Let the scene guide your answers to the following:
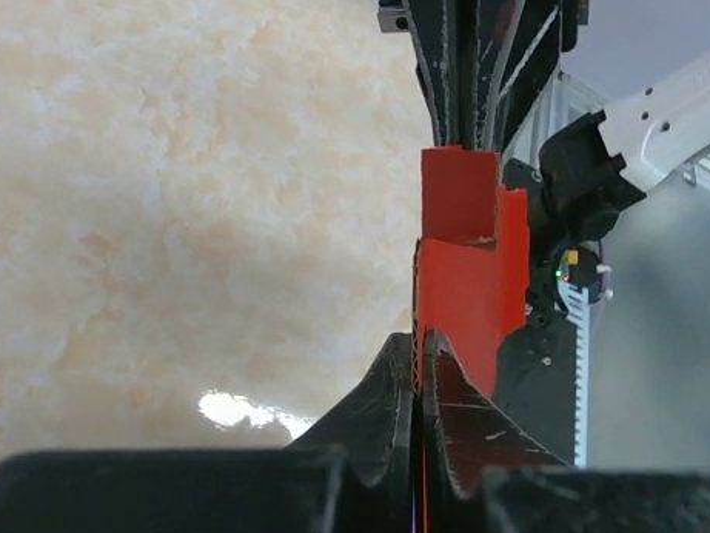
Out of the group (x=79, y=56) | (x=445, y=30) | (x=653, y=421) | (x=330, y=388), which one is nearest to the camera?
(x=445, y=30)

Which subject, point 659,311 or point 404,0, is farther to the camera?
point 659,311

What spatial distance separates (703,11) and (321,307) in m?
0.588

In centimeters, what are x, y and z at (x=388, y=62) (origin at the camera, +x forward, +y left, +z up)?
(65.2, -3.7, 22.1)

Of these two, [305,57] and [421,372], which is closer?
[421,372]

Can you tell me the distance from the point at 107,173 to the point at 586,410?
444 mm

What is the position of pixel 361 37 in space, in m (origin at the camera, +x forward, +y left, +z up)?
(0.653, -0.007, 0.247)

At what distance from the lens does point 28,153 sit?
44.4 centimetres

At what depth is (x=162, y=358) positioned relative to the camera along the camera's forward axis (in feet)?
1.354

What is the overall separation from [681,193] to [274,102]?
54.9 cm

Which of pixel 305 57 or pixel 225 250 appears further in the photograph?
pixel 305 57

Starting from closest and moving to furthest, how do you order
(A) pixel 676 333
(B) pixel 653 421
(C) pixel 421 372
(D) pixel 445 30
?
(C) pixel 421 372 → (D) pixel 445 30 → (B) pixel 653 421 → (A) pixel 676 333

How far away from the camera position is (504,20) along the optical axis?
0.166 metres

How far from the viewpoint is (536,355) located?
531 millimetres

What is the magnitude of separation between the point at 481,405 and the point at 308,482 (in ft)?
0.214

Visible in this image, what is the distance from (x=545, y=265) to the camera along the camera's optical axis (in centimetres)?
57.3

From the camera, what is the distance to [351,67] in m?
0.624

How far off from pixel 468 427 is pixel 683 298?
681 mm

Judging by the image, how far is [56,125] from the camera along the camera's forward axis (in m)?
0.462

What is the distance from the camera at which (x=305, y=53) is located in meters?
0.605

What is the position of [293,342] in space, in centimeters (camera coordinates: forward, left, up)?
(45.5, 4.5, -5.7)

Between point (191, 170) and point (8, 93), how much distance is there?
0.442ft

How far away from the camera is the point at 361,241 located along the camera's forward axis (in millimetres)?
524
